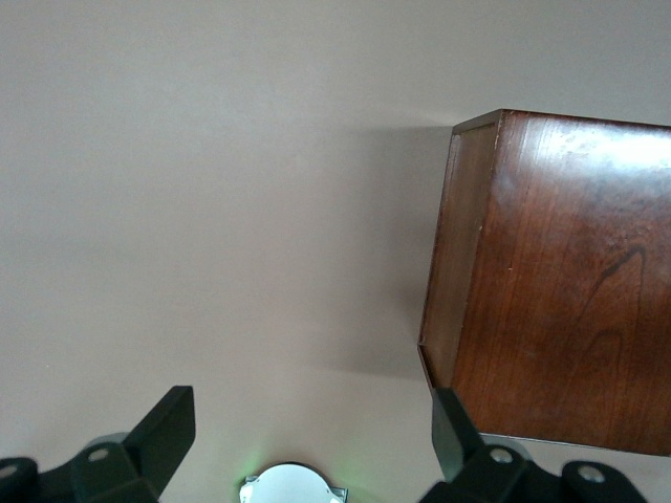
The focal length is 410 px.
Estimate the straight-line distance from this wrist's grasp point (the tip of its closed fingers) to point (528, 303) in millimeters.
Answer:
324

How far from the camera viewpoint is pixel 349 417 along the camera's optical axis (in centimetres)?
69.6

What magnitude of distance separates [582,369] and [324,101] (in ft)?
1.537

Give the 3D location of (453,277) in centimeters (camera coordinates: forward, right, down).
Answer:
(48.2, 13.6, 2.5)

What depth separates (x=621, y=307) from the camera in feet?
1.345

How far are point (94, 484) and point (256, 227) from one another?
545mm

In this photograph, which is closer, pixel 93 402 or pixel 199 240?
pixel 199 240

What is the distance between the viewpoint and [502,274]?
1.343 feet

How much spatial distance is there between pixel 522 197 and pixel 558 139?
2.39 inches

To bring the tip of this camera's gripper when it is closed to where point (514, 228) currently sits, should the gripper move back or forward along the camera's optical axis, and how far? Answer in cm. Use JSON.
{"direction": "forward", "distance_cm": 23.4}

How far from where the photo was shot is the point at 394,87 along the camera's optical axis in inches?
22.56

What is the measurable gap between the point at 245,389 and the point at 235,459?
0.476ft

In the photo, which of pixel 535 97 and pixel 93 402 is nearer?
pixel 535 97

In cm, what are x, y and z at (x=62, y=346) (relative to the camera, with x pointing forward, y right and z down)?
(69.3, -47.6, 15.6)

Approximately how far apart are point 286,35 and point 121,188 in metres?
0.340

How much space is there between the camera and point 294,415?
701 millimetres

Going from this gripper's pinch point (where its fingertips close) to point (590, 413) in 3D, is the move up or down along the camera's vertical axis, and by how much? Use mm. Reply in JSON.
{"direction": "down", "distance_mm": 109}

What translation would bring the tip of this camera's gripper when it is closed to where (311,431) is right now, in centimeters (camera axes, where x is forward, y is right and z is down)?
(54.2, -3.7, 24.4)

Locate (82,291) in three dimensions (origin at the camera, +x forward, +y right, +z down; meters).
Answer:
(0.669, -0.425, 0.059)

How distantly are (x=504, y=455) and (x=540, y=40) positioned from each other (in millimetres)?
607

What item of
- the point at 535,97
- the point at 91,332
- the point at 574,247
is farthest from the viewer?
the point at 91,332

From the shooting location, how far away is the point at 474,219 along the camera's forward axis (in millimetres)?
426

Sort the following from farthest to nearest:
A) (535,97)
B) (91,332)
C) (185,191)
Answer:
1. (91,332)
2. (185,191)
3. (535,97)

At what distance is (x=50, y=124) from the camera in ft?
1.999

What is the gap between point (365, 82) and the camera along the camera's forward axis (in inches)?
22.58

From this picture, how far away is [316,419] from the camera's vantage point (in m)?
0.700

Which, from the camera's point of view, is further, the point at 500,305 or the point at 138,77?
the point at 138,77
